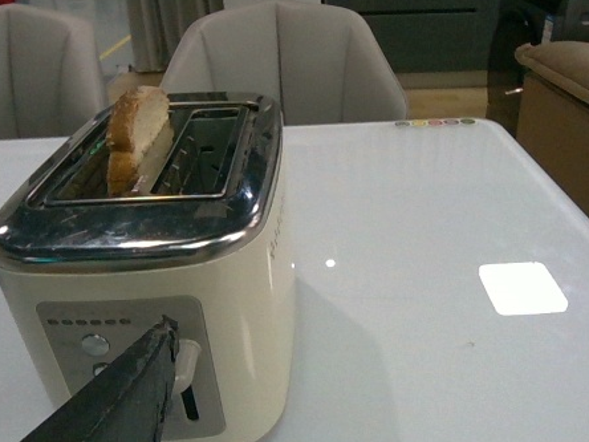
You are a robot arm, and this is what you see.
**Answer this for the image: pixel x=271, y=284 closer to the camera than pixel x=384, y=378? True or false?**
True

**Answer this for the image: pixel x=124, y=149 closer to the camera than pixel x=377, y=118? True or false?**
True

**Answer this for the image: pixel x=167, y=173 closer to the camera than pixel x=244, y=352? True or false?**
False

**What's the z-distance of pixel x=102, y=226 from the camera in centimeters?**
27.3 cm

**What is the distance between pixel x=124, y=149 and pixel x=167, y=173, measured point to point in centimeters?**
3.1 cm

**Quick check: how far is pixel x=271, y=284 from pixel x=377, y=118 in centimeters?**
73.9 cm

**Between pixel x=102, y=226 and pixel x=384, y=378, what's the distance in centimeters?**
26.0 cm

